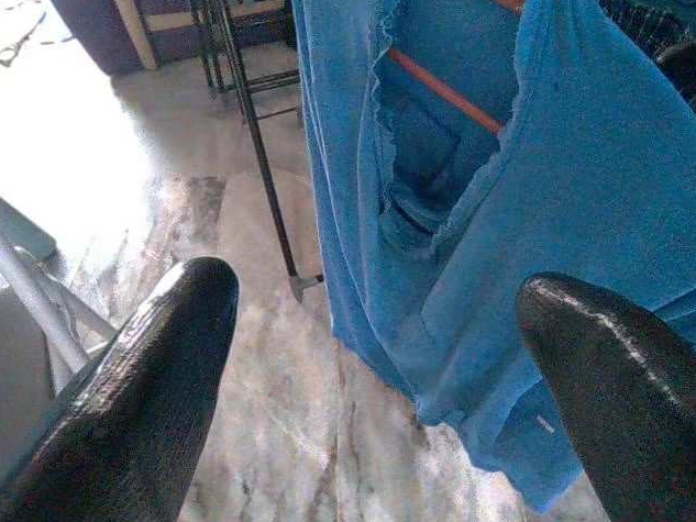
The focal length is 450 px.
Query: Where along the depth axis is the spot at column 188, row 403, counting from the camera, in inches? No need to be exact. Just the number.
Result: 3
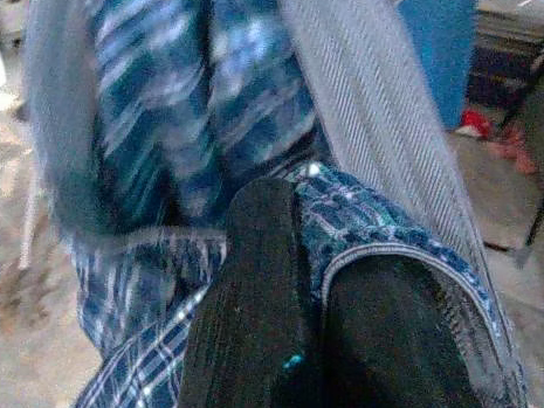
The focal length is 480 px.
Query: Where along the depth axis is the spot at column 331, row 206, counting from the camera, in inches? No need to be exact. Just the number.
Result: 3
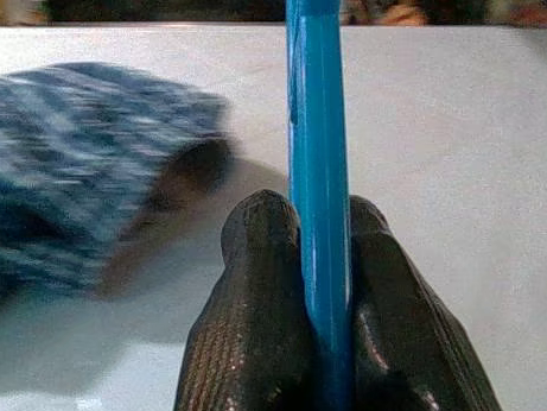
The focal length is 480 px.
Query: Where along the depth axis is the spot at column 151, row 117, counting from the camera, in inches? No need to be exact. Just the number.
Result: 9
